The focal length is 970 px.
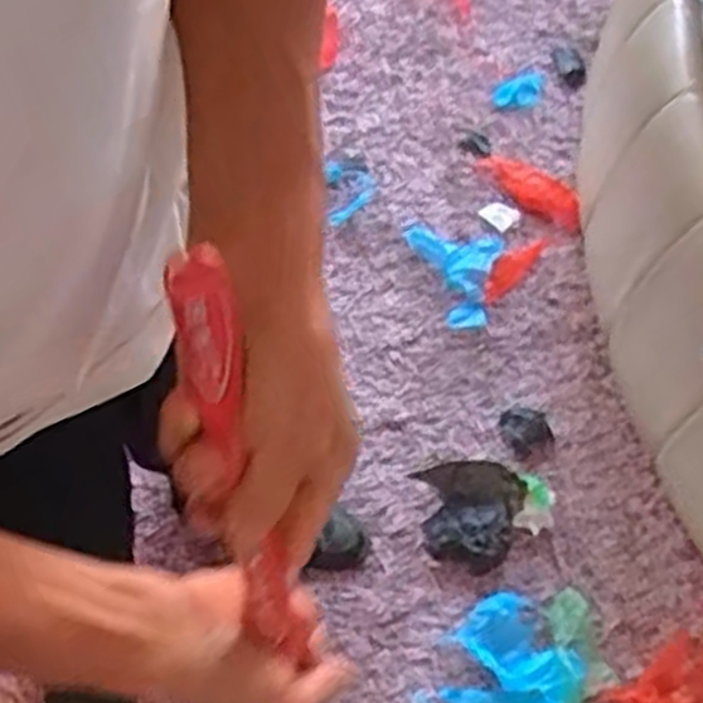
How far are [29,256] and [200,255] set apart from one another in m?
0.057

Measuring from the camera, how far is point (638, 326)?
4.339 ft

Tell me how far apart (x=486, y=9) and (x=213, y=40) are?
1.505 meters

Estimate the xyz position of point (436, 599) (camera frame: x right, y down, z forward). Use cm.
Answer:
(10.8, 31.3, 122.3)

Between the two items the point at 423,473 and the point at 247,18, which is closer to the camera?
the point at 247,18

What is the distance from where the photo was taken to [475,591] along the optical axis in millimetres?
1231

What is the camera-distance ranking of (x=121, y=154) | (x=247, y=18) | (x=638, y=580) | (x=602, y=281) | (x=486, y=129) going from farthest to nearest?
(x=486, y=129)
(x=602, y=281)
(x=638, y=580)
(x=247, y=18)
(x=121, y=154)

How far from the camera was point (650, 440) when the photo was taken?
1307 mm

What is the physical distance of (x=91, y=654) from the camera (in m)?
0.414

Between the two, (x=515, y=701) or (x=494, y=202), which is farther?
(x=494, y=202)

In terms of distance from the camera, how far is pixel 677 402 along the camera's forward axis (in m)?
1.232

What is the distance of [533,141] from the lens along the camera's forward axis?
1633 mm

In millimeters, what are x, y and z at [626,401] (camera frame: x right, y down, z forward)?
(383, 69, 1349)

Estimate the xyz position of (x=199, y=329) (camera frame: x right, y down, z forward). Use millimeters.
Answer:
(-53, -8, 340)

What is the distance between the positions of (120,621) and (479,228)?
1.167 m

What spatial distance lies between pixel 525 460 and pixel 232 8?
3.385 feet

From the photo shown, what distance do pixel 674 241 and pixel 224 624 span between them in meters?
0.953

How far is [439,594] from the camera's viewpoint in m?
1.226

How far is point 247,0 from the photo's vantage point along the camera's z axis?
37.0 cm

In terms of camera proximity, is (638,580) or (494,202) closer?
(638,580)

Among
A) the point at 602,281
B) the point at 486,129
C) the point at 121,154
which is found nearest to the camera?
the point at 121,154

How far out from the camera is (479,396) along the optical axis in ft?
4.521

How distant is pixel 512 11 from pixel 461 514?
0.977 meters
